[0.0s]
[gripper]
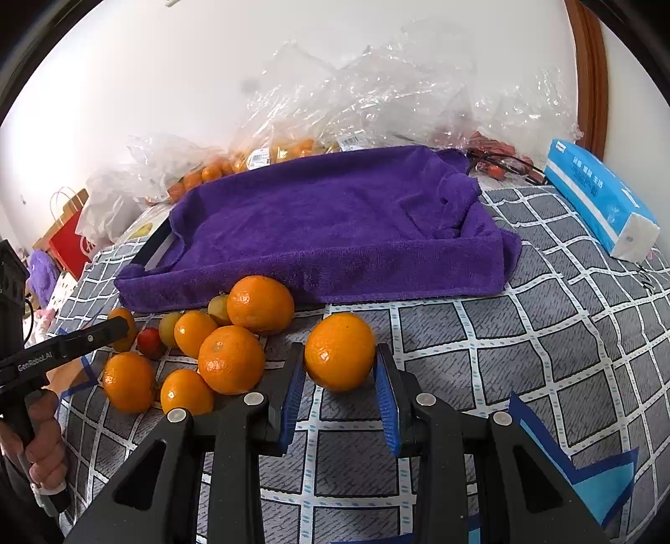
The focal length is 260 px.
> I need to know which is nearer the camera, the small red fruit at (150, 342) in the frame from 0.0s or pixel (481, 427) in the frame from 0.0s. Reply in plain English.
Should be pixel (481, 427) in the frame from 0.0s.
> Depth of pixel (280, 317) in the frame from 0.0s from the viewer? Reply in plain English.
About 14.4 centimetres from the camera.
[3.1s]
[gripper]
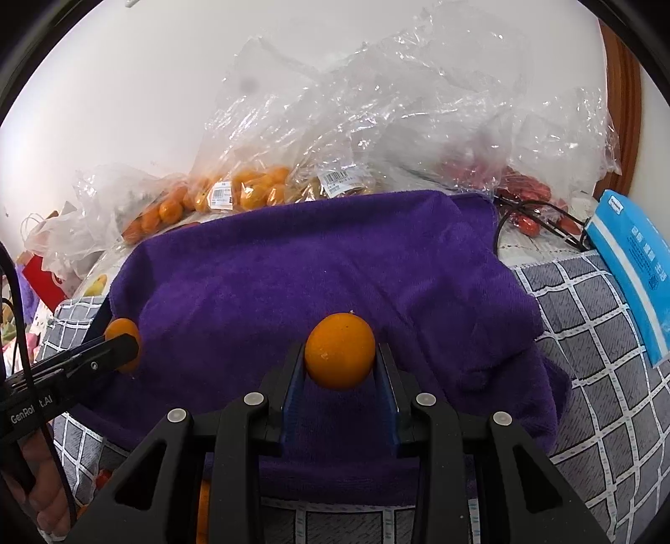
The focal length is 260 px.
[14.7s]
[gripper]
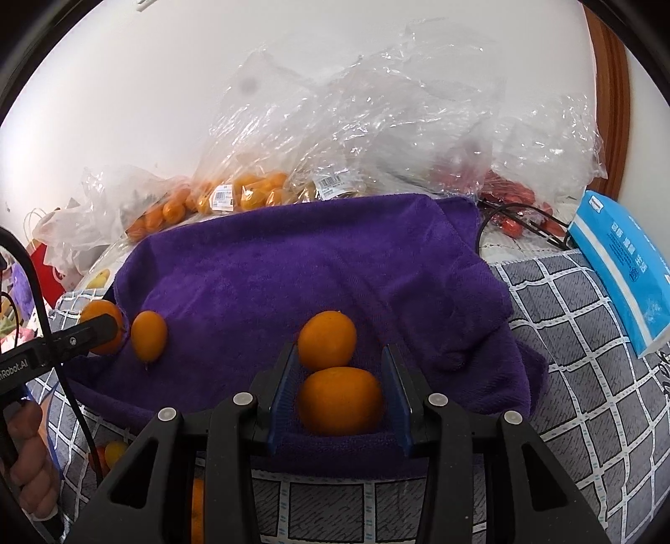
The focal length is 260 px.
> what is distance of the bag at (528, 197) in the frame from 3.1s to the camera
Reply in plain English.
20.4 centimetres.
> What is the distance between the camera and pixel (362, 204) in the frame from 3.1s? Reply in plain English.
Pixel (362, 204) in the frame from 3.1s sits about 21.1 centimetres away.
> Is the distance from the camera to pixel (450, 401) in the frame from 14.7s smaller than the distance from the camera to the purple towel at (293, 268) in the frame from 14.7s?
yes
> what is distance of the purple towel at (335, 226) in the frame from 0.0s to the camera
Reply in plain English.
Maybe 22.6 centimetres.
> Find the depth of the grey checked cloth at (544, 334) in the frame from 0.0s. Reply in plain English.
About 11.6 centimetres from the camera.
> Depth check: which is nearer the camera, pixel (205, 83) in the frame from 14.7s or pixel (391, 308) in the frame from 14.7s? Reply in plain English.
The closer one is pixel (391, 308) in the frame from 14.7s.
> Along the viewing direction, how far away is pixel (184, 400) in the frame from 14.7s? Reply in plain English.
About 13.3 centimetres from the camera.
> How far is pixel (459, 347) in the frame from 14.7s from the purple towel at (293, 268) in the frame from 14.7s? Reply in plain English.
roughly 14.4 centimetres
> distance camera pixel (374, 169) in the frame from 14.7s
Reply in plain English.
Pixel (374, 169) in the frame from 14.7s sits about 24.7 centimetres away.
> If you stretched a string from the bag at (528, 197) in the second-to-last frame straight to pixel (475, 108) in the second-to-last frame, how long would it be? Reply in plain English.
About 11.3 centimetres, straight-line.
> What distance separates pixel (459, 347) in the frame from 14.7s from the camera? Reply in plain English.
That's 13.3 centimetres.
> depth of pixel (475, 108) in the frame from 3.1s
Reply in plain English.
Maybe 15.1 centimetres.
